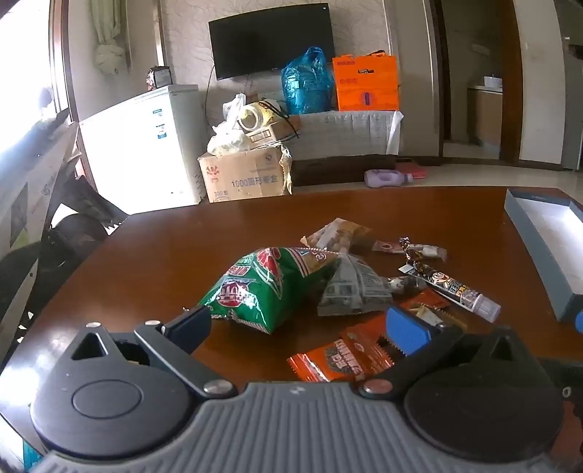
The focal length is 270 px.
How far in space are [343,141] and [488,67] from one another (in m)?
2.93

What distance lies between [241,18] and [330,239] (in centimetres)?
216.0

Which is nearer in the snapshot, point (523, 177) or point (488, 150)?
point (523, 177)

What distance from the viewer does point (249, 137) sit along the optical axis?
1.44 metres

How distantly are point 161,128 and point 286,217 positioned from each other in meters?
1.49

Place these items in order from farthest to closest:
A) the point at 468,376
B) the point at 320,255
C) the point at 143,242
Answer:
1. the point at 143,242
2. the point at 320,255
3. the point at 468,376

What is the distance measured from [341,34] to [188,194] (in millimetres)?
1692

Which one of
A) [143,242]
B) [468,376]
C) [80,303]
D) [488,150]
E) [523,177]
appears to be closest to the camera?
[468,376]

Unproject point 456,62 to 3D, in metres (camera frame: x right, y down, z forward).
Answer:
(2.059, -2.316, 2.477)

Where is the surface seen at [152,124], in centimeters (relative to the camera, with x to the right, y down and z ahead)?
(-94.0, -76.2, 146.2)

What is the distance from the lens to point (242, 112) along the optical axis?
4.531ft

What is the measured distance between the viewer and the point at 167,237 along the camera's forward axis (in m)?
0.50

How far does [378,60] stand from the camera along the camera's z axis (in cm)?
135.1

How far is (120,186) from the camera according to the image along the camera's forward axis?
1.70m

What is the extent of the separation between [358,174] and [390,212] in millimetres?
1458

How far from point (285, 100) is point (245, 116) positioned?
0.48m

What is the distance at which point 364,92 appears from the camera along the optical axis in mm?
1519

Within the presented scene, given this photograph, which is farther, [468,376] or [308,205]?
[308,205]

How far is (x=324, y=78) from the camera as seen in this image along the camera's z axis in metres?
1.54

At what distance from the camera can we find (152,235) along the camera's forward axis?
20.56 inches

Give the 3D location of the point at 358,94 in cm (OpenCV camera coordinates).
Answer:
(39.6, -94.7, 153.6)

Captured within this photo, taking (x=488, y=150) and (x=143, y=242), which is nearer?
(x=143, y=242)

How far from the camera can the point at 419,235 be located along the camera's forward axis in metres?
0.36
